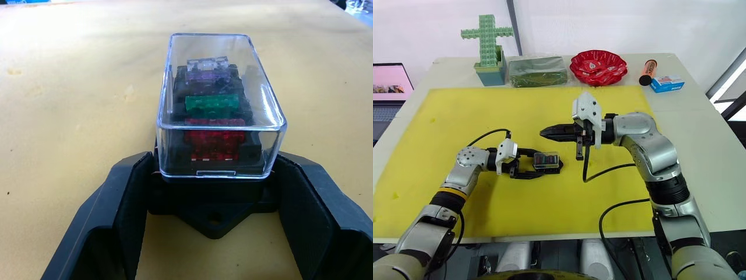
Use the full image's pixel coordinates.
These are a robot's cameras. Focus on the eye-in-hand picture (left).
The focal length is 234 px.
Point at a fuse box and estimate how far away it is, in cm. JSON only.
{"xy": [212, 169], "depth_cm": 7.9}
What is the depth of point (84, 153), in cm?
12.1
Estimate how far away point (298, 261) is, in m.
0.074
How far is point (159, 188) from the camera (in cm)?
8.7
